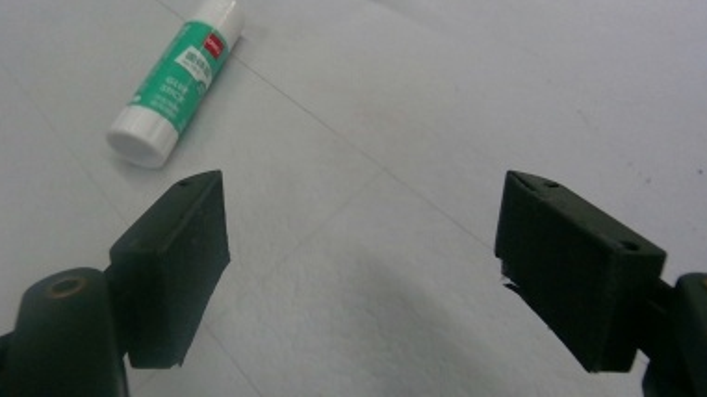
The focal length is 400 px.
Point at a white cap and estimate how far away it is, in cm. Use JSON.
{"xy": [141, 136], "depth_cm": 15.9}
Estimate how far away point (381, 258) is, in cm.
15.3
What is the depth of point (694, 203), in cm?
16.1
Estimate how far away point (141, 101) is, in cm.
16.6
